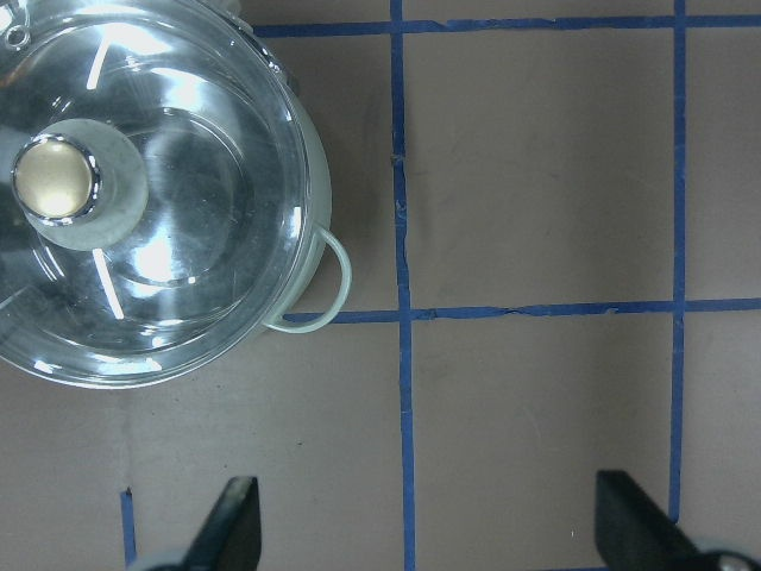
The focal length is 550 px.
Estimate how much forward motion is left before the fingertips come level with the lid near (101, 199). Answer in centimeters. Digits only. 13
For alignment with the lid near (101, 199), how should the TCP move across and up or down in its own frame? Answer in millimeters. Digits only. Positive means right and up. [-153, 87]
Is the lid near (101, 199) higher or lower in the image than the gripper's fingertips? higher
